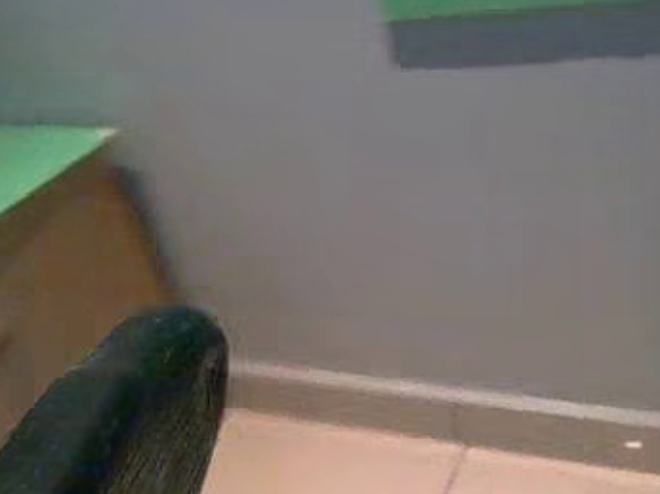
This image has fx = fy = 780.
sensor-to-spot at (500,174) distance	81.1 centimetres
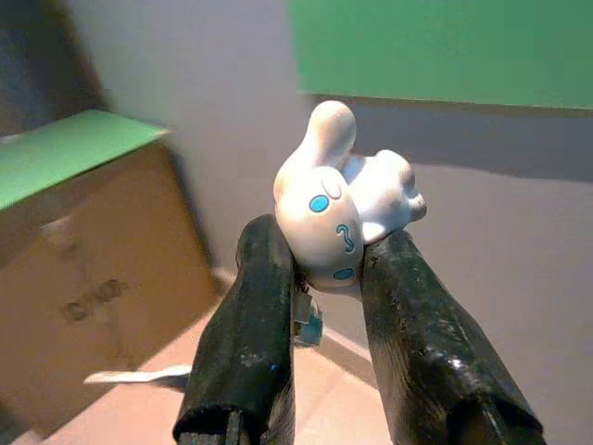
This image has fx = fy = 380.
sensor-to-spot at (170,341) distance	90.5 centimetres
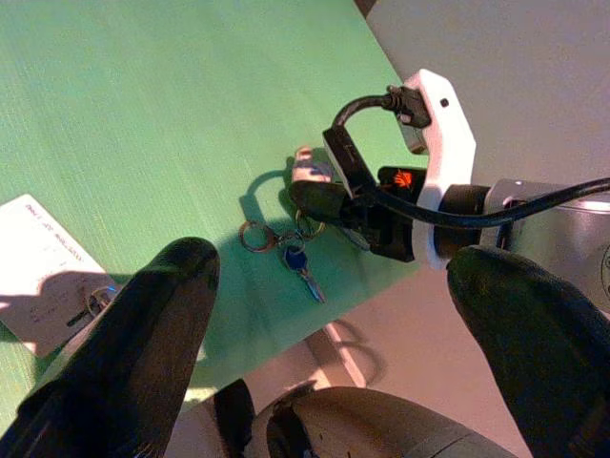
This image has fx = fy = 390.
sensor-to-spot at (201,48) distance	29.1 centimetres
